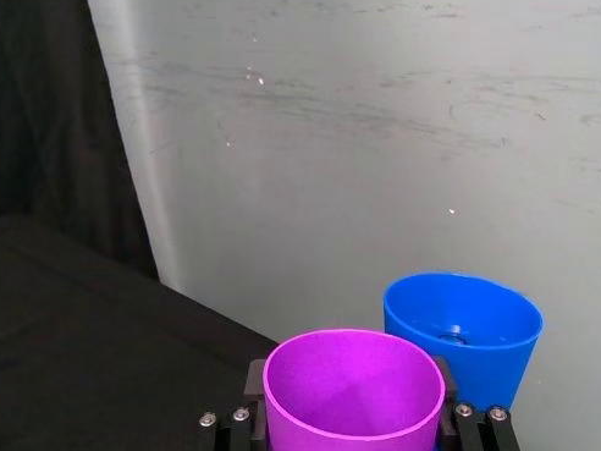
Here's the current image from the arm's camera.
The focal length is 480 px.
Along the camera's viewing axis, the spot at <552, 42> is 48 cm out.
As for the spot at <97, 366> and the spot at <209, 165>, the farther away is the spot at <209, 165>.
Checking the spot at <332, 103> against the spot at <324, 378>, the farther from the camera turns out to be the spot at <332, 103>.
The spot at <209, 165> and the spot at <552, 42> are 59 cm apart.
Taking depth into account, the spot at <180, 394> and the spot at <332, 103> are 43 cm apart.
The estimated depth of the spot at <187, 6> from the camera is 77 cm.
